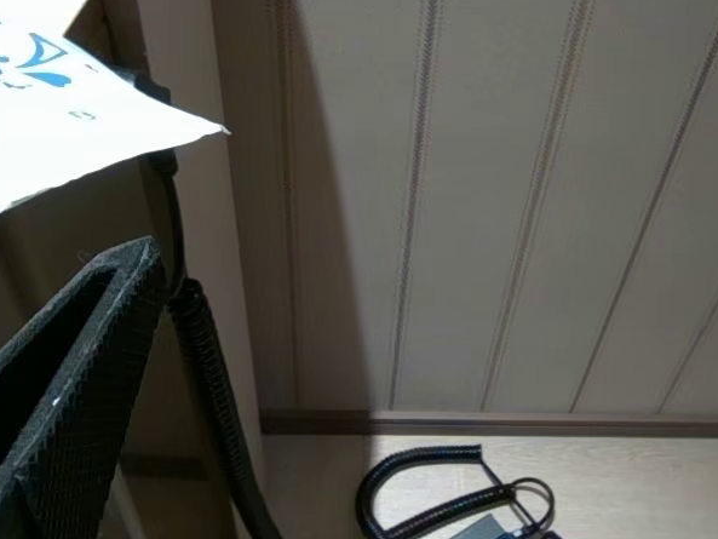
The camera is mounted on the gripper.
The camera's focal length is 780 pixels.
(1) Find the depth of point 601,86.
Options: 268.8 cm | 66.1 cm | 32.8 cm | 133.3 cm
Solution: 66.1 cm
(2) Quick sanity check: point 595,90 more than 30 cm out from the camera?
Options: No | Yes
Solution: Yes
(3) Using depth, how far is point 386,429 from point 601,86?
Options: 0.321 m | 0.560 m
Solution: 0.560 m
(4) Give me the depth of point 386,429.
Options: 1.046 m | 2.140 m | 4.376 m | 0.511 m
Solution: 1.046 m
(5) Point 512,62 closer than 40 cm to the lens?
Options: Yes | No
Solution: No
